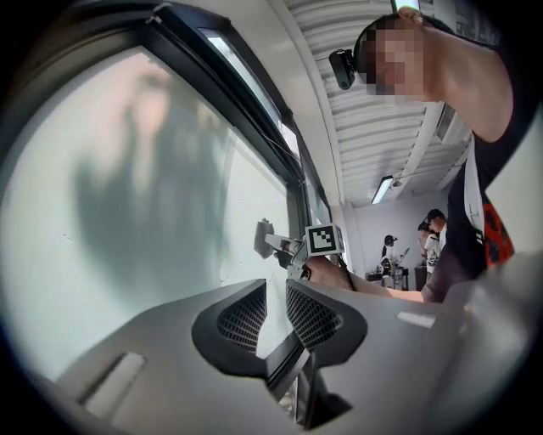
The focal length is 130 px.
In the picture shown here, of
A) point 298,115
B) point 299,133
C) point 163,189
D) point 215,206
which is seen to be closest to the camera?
point 163,189

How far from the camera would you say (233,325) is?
0.067 metres

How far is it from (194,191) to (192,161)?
6.8cm

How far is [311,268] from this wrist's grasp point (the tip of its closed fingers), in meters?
0.183

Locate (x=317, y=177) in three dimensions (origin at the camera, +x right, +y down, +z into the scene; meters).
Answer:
(0.819, -0.713, 2.223)

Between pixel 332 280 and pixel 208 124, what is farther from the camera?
pixel 208 124

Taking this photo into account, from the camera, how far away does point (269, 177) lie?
1.830ft

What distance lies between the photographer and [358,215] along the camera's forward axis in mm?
3399

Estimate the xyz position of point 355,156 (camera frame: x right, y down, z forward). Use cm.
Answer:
(145.1, -106.4, 191.9)

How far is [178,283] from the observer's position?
17.5 cm

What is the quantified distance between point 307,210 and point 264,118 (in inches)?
18.69

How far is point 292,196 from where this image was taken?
69.4 cm

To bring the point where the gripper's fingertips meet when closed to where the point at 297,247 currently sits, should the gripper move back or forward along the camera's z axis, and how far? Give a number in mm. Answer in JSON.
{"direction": "forward", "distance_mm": 172}

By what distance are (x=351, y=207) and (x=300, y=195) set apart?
11.151 feet

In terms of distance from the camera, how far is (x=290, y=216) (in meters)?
0.657

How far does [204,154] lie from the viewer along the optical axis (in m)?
0.270

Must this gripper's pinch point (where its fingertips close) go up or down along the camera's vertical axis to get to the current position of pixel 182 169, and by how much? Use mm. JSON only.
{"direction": "up", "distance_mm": 148}

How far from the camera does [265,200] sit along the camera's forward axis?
19.45 inches

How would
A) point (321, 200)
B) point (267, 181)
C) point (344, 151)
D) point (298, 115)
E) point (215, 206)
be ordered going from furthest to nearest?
point (321, 200) → point (344, 151) → point (298, 115) → point (267, 181) → point (215, 206)

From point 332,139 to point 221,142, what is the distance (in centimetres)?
170.1

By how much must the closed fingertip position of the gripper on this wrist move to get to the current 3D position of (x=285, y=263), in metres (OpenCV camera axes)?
(0.024, 0.066, 0.204)

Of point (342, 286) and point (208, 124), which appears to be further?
point (208, 124)

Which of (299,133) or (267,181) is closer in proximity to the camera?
(267,181)

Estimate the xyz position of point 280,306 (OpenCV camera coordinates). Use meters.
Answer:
(0.028, 0.337, 0.425)

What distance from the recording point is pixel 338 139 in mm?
1641

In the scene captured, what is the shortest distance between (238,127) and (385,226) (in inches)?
171.25

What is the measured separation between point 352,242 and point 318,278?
347.3 centimetres
